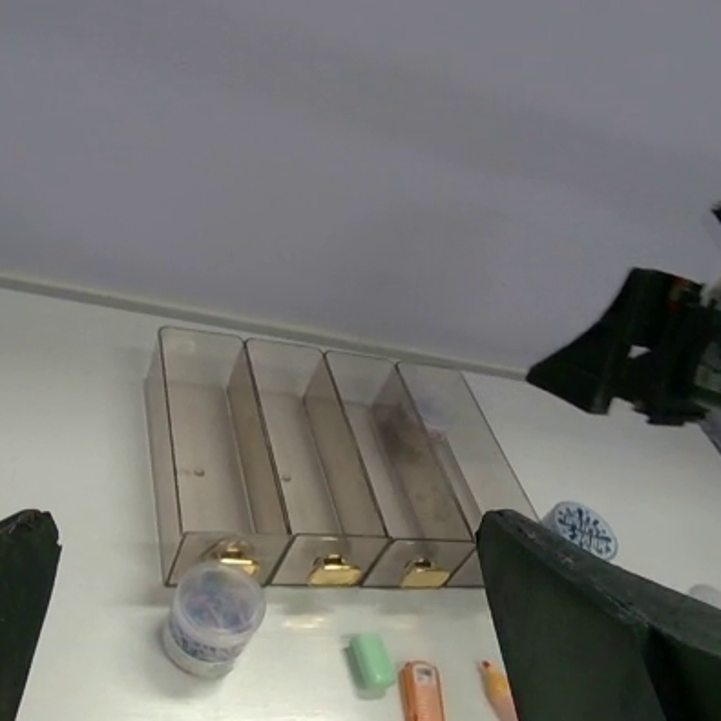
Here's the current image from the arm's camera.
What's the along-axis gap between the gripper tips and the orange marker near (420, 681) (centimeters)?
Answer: The orange marker near (420, 681) is 10.8 cm ahead.
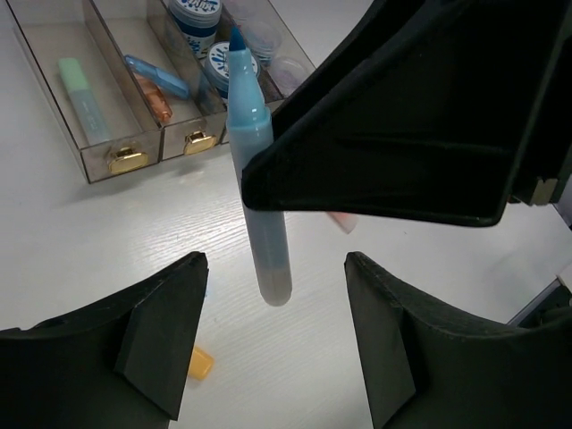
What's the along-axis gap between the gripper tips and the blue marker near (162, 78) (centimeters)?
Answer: The blue marker near (162, 78) is 30.6 cm ahead.
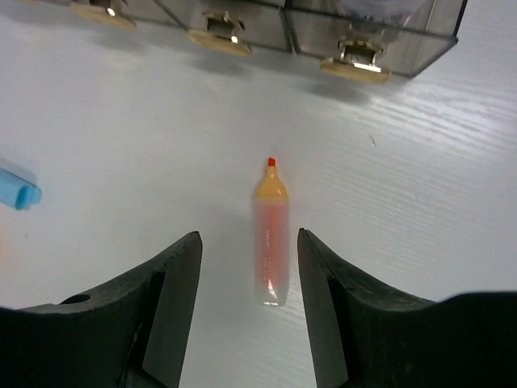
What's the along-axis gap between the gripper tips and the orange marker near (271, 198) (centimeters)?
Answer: The orange marker near (271, 198) is 5.7 cm ahead.
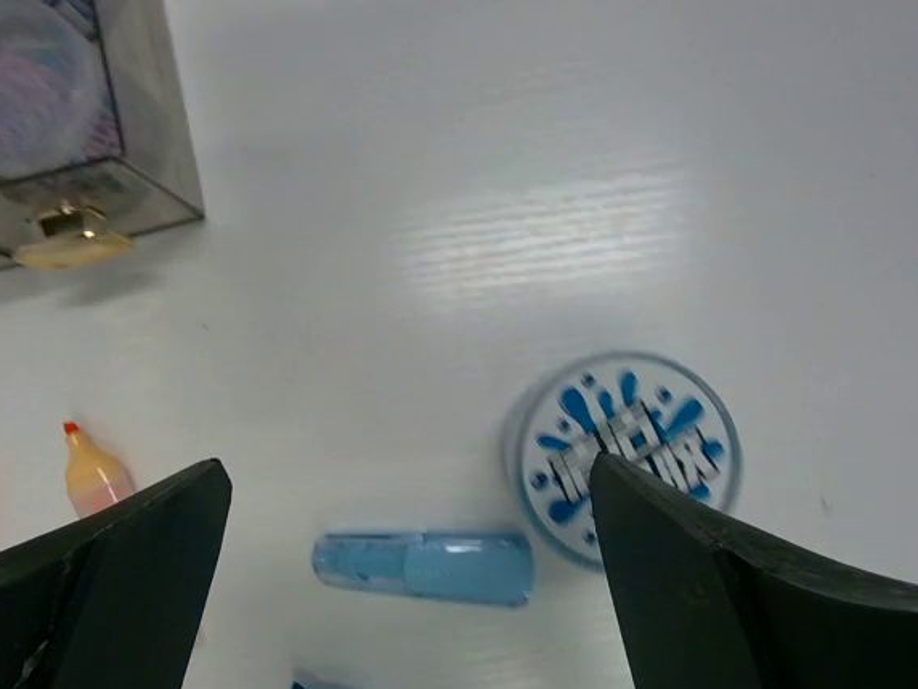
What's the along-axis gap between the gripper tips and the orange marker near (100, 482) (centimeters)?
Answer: The orange marker near (100, 482) is 5.3 cm ahead.
